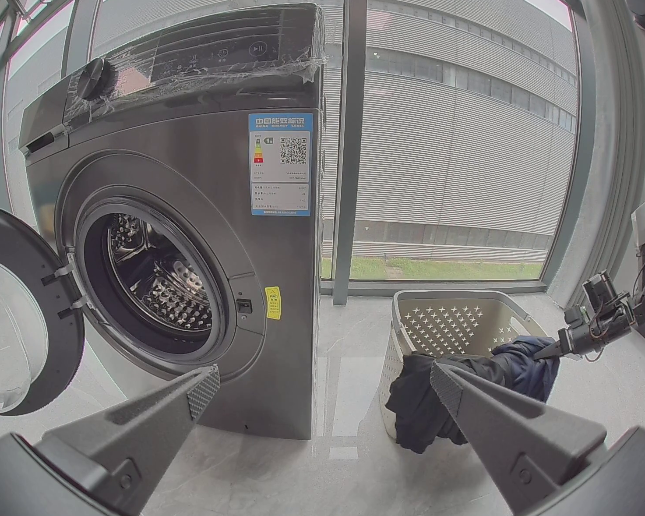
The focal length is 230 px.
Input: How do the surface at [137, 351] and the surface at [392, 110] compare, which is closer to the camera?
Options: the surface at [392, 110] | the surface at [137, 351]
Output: the surface at [137, 351]
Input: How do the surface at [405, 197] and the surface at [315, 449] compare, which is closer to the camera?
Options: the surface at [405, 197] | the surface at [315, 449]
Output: the surface at [315, 449]
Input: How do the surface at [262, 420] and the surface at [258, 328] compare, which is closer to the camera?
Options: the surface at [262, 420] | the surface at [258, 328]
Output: the surface at [258, 328]
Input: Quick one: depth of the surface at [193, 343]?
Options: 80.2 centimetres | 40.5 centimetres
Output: 40.5 centimetres
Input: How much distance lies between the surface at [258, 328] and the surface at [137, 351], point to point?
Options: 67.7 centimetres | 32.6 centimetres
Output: 32.6 centimetres
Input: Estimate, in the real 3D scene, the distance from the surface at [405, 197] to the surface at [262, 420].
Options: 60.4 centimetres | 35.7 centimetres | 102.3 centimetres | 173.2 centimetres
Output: 102.3 centimetres
